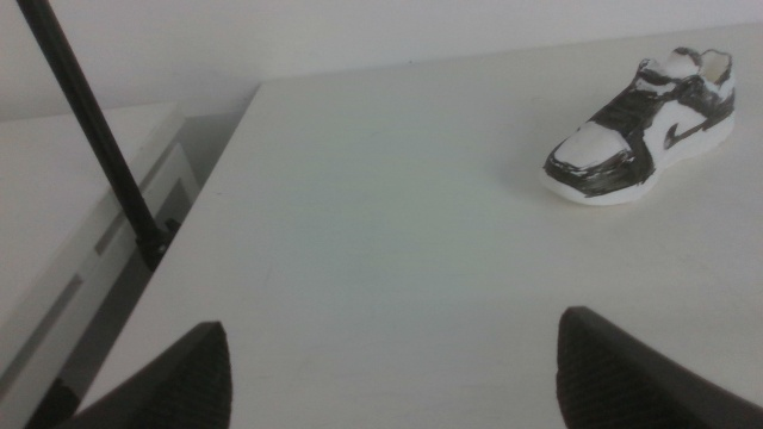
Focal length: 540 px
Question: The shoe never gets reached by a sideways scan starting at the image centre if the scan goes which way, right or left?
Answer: left

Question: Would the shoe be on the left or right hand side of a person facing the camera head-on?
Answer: left

